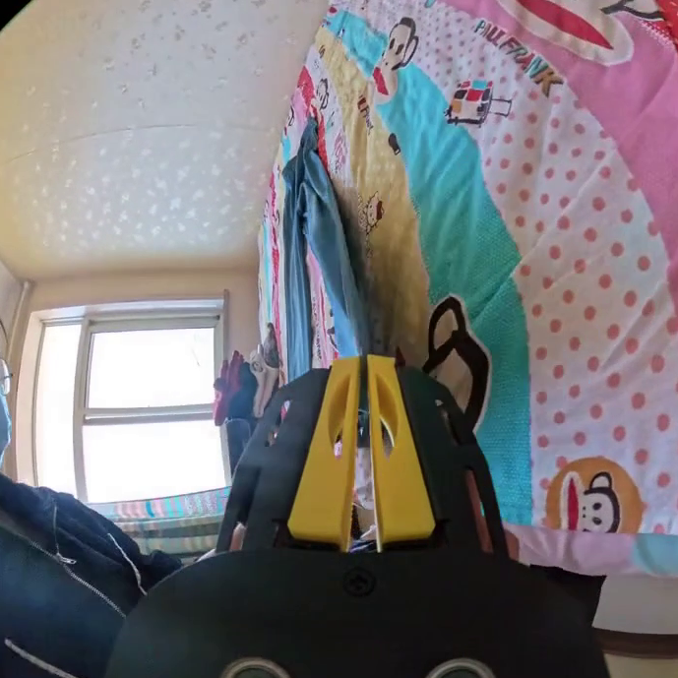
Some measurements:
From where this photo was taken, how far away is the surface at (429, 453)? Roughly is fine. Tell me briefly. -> 0.07 m or so.
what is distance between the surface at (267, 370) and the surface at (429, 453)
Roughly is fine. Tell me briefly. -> approx 1.10 m
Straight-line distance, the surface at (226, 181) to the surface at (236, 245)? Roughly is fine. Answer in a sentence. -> They're about 0.59 m apart.
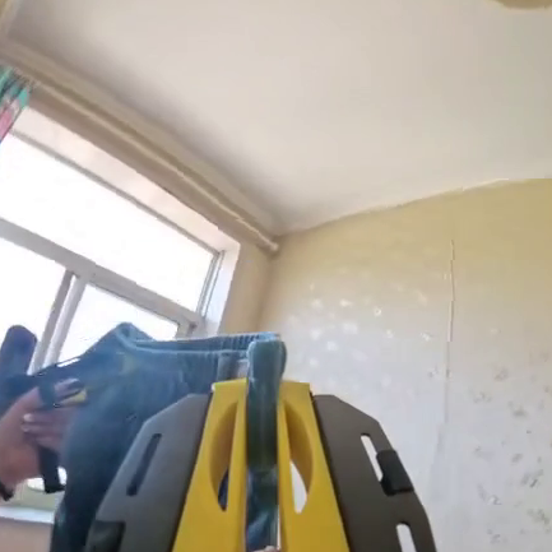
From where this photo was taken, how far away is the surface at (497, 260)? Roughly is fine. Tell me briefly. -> 1.40 m or so.
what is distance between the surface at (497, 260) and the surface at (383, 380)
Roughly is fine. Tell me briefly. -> approx 0.74 m
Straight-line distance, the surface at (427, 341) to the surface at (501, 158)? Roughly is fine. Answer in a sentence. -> They're about 0.95 m apart.
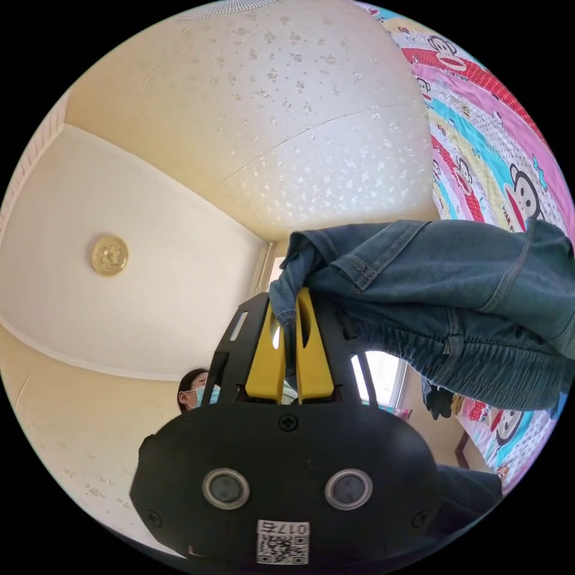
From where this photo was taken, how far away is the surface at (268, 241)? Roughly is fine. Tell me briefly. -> 2.69 m or so.
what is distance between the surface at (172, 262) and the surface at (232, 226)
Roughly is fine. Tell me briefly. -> approx 0.95 m
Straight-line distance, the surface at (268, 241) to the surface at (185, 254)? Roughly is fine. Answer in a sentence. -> They're about 1.38 m apart.
